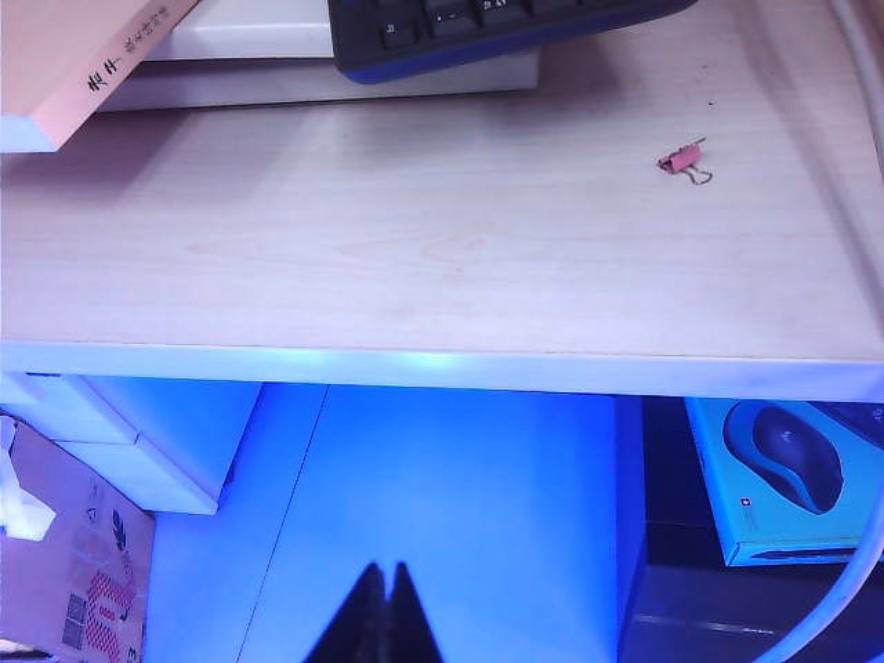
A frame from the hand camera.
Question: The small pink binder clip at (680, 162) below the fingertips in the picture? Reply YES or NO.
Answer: NO

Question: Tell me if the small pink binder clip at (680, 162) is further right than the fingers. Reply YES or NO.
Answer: YES

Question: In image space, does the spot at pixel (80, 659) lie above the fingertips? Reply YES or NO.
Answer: NO

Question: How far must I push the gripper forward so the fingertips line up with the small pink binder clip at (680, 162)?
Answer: 9in

